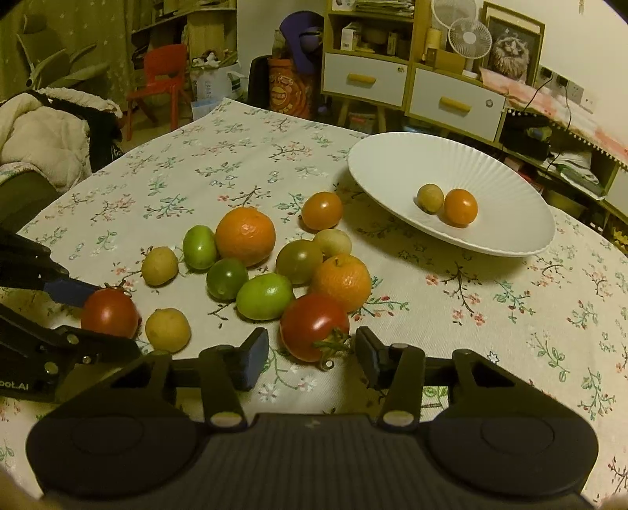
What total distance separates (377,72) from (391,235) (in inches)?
41.27

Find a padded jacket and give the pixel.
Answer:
(43, 137)

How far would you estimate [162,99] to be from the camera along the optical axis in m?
1.51

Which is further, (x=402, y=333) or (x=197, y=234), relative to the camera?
(x=197, y=234)

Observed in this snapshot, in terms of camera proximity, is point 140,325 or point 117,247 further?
point 117,247

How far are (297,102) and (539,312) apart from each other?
4.598 ft

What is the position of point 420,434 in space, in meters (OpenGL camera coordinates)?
(0.022, -0.034, -0.049)

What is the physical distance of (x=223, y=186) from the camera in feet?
0.90

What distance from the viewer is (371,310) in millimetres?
178

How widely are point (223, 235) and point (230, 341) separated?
0.07 metres

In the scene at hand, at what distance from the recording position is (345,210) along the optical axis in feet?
0.83

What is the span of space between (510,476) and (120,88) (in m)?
2.46

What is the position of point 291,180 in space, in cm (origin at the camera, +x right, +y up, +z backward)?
(-2.0, 8.6, -28.3)

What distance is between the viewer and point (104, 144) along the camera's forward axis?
441mm

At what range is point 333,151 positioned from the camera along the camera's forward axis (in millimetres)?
339

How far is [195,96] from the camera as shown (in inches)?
54.02

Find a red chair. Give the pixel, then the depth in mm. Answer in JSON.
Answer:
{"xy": [161, 74], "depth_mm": 1235}

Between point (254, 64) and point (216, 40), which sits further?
point (216, 40)

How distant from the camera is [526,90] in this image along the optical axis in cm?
71.0
